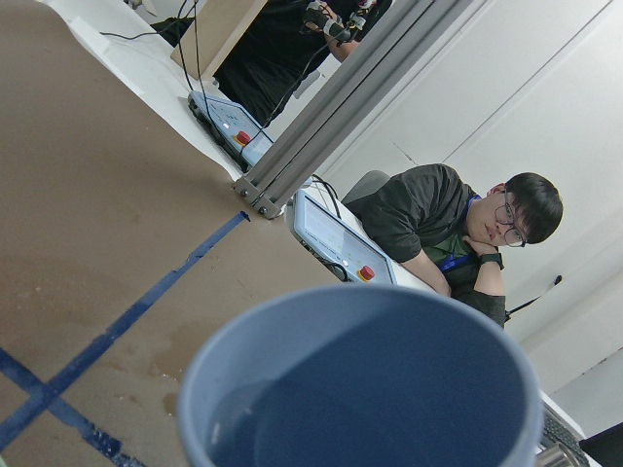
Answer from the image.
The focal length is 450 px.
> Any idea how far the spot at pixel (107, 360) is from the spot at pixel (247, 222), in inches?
11.3
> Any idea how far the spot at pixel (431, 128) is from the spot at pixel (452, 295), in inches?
50.0
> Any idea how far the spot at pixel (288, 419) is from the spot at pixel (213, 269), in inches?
11.2
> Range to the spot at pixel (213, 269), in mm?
436
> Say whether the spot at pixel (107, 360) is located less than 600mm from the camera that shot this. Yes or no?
Yes
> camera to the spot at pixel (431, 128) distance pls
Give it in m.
2.363
